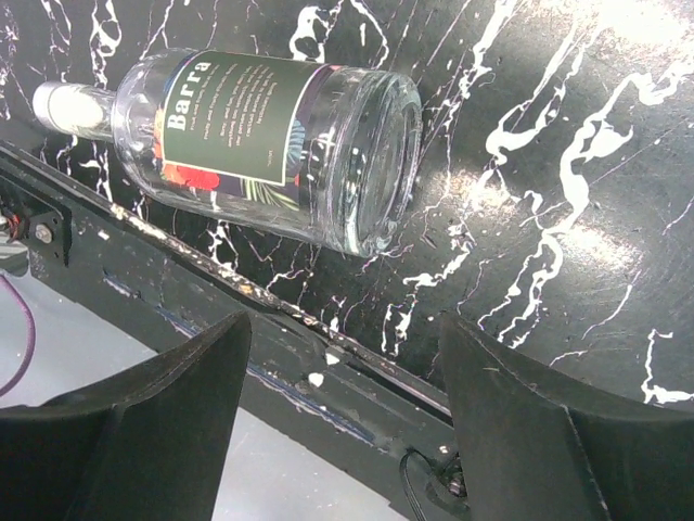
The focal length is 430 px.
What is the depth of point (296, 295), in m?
0.34
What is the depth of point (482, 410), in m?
0.10
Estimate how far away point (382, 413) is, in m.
0.36
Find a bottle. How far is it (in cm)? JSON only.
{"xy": [299, 151], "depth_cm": 18.4}
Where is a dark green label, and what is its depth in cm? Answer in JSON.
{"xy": [230, 118], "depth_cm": 19.2}
